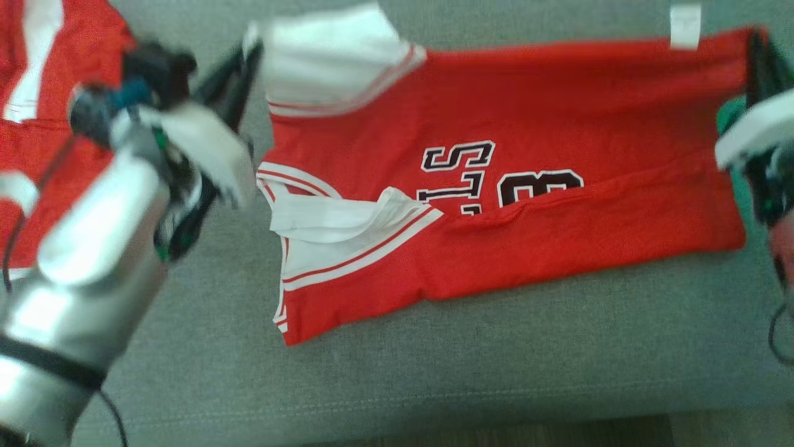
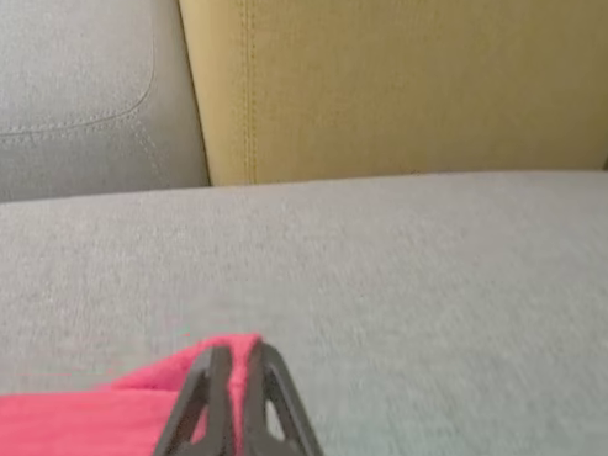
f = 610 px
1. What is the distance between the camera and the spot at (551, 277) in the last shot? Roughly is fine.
261 millimeters
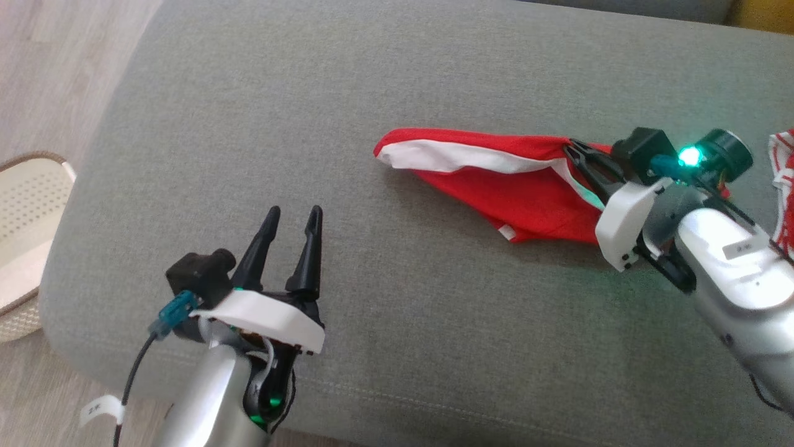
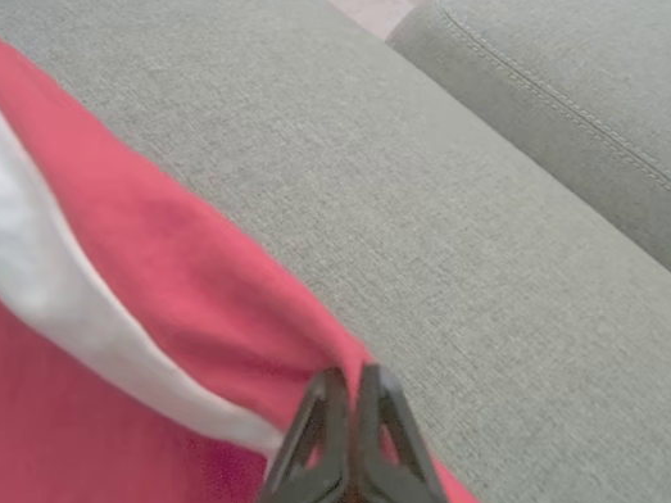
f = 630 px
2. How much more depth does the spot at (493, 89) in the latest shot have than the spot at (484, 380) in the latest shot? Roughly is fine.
286 millimeters
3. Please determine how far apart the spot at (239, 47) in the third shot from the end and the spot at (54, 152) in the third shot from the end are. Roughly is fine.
158 millimeters
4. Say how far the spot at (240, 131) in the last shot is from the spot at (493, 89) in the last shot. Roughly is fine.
282 millimeters
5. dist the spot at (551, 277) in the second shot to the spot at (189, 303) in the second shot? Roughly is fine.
148 millimeters
